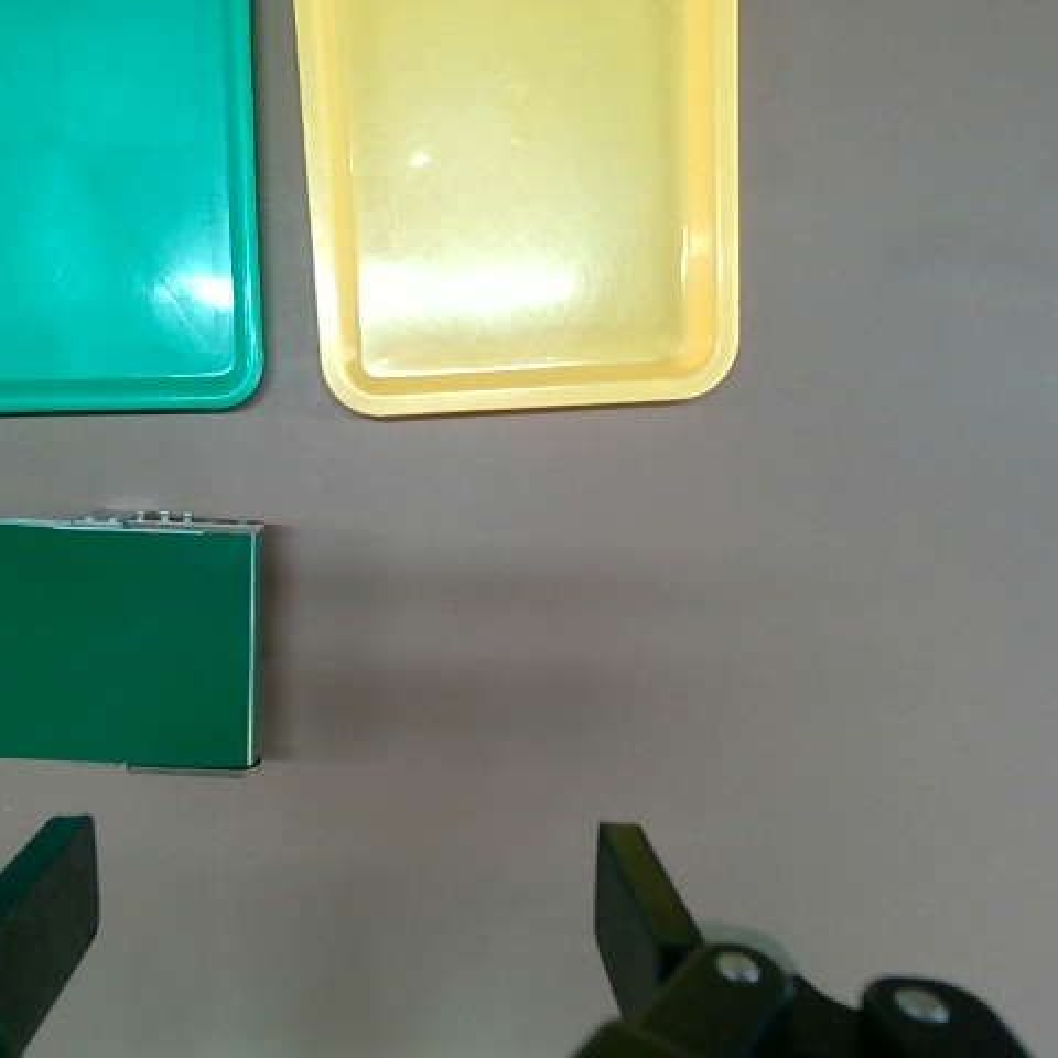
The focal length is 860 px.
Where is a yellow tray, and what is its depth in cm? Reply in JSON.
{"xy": [525, 159], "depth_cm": 54.5}
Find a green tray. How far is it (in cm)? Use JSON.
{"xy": [49, 153], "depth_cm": 54.6}
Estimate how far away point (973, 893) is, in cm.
61.5
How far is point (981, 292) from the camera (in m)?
0.555
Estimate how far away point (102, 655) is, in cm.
52.4
